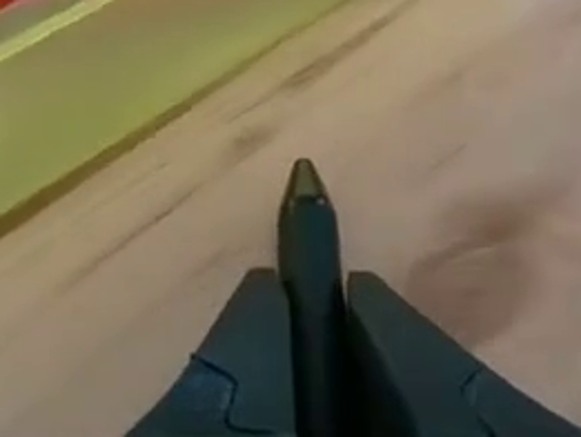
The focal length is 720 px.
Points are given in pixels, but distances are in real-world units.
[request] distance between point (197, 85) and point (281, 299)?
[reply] 8.9 cm
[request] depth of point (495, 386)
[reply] 7.2 cm
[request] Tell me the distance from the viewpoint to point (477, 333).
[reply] 13.6 cm
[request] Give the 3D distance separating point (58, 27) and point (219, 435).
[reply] 9.5 cm
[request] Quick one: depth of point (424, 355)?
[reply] 7.9 cm
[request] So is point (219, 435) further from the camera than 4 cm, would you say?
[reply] Yes
